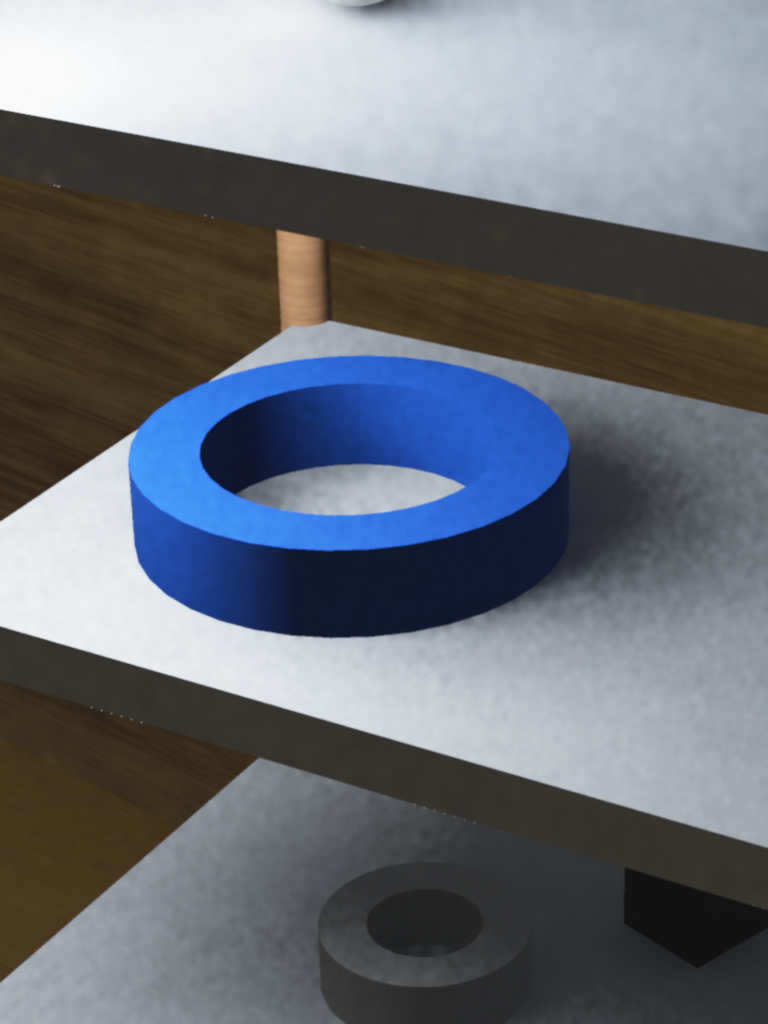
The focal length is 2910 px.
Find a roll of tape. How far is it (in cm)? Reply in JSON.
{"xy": [350, 555], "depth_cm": 69.2}
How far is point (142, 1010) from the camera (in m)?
0.80
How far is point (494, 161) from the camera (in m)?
0.60
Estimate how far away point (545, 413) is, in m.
0.76
